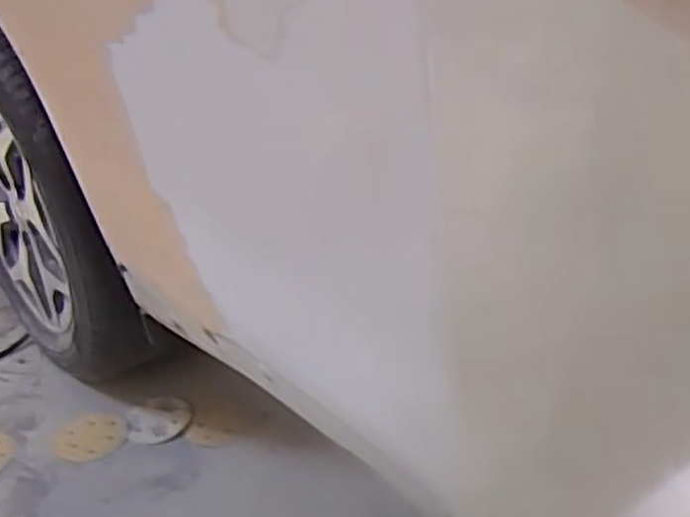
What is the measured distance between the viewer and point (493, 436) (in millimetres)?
571

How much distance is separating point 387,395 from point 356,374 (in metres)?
0.036

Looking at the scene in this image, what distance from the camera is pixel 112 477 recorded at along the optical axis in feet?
4.269

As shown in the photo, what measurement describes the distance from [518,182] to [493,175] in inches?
0.69

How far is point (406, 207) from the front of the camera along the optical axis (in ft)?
1.895

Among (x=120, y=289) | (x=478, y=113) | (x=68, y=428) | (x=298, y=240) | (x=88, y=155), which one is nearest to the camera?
(x=478, y=113)

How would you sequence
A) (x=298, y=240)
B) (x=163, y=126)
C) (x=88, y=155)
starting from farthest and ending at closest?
(x=88, y=155) > (x=163, y=126) > (x=298, y=240)

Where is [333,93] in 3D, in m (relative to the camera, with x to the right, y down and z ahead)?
(-0.009, -0.119, 0.565)

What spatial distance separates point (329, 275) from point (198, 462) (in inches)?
30.24

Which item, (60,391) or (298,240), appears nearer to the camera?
(298,240)

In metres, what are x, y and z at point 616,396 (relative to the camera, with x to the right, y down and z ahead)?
(0.176, 0.089, 0.516)

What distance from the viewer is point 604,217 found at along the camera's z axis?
48.5cm

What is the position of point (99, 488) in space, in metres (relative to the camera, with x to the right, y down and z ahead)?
(-0.402, 0.377, 1.276)

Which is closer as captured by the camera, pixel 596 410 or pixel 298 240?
pixel 596 410

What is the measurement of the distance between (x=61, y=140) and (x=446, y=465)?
0.761 metres

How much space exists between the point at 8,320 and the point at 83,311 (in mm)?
625

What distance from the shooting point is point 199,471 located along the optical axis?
51.11 inches

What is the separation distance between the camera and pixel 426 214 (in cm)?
56.9

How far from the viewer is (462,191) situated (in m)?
0.539

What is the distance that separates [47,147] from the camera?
3.947 feet

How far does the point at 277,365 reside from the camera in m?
0.754

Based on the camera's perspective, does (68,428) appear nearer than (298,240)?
No

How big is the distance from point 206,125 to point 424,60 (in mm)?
289
